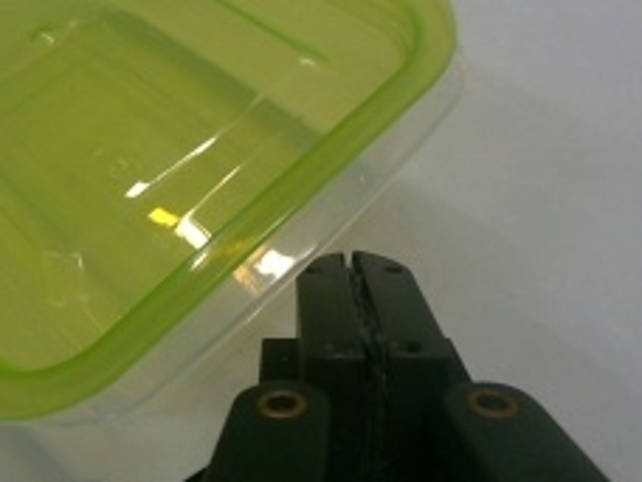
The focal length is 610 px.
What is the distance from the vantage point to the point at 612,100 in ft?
0.546

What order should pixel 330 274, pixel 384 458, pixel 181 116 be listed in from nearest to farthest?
pixel 384 458
pixel 330 274
pixel 181 116

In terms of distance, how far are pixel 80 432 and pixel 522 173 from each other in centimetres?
12.3

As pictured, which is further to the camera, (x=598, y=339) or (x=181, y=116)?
(x=181, y=116)

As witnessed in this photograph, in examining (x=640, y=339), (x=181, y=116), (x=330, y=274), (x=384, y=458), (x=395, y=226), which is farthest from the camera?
(x=181, y=116)

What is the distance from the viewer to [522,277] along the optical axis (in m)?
0.142

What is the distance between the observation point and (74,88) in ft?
0.601

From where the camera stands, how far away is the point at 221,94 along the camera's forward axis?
0.577 feet

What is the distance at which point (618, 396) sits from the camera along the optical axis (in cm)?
12.6

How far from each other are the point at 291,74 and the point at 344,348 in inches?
4.57

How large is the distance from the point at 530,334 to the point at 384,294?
58 millimetres

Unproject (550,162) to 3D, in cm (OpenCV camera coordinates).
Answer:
(5.8, -2.0, 15.8)

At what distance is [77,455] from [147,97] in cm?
10.1

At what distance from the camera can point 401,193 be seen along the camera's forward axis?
0.158m

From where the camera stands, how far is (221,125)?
169 mm

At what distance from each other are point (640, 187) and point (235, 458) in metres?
0.130

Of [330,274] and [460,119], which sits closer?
[330,274]

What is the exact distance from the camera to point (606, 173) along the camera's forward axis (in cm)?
15.5

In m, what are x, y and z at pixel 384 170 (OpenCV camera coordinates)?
(0.016, -0.018, 0.162)

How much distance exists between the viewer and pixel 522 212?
151mm

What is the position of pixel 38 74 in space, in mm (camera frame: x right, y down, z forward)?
(-87, -51, 187)

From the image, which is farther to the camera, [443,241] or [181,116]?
[181,116]

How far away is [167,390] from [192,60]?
10.1 cm
